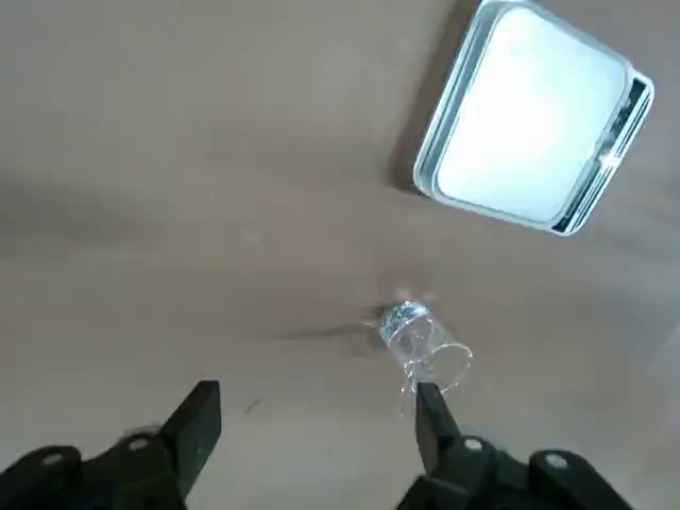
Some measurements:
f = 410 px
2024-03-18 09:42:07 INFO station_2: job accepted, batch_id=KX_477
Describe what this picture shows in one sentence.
Two black gripper fingers reach over a brownish-grey surface with a small clear glass lying on it and a white, rounded-corner object with clear edges near the top right.

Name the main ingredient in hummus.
Chickpeas

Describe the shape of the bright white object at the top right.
It is roughly rectangular with rounded corners.

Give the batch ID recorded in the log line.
KX_477

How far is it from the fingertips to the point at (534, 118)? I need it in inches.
About 10.6 inches.

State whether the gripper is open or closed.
It's open.

